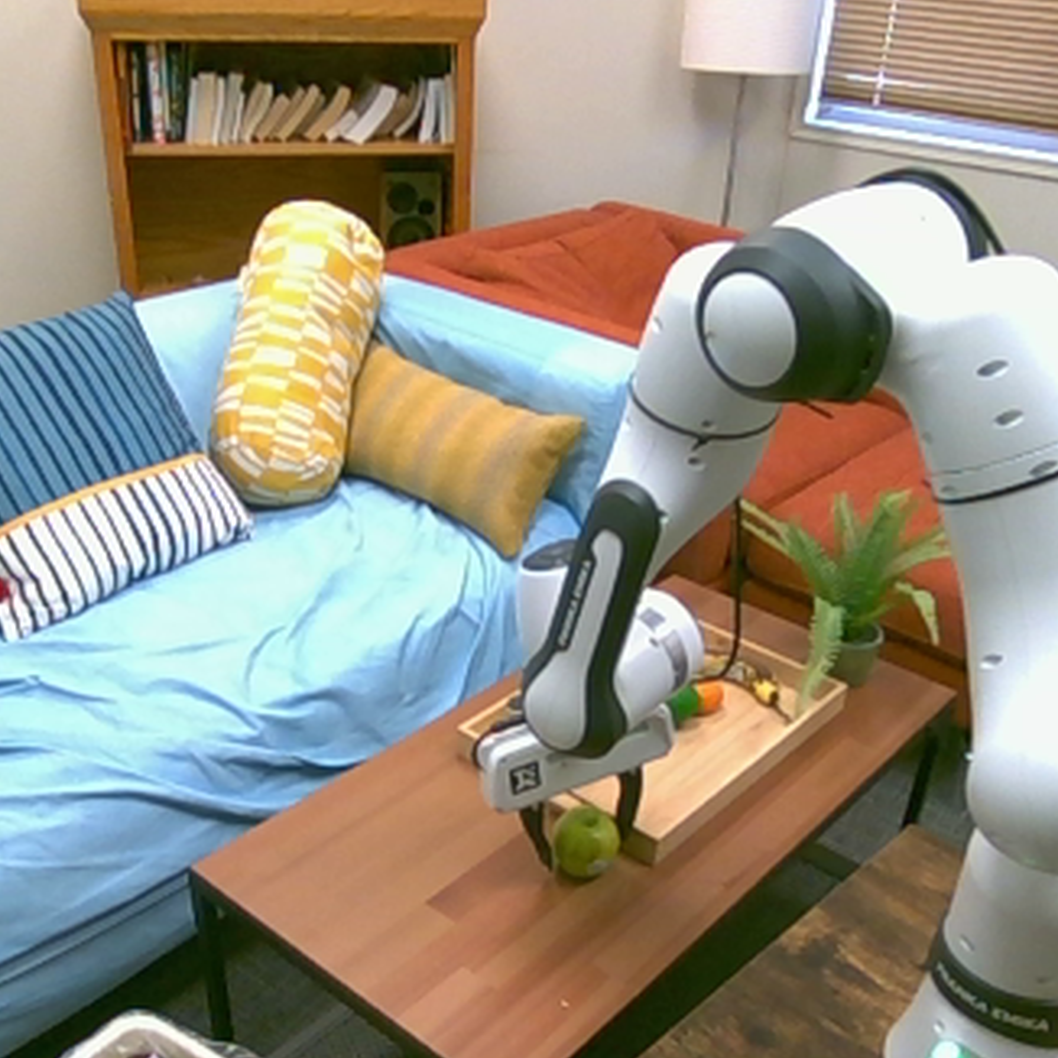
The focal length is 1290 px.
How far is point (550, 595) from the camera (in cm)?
113.5
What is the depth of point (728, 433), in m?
0.928
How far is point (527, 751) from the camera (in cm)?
123.0
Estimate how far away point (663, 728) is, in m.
1.273
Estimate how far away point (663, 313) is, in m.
0.909
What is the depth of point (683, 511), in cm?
95.6
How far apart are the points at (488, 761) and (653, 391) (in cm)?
42.1
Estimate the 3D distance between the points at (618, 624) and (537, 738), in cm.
25.0
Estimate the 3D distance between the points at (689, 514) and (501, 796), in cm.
38.6
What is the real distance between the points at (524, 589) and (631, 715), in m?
0.165
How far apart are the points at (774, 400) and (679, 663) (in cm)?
25.9
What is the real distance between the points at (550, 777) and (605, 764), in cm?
5.9
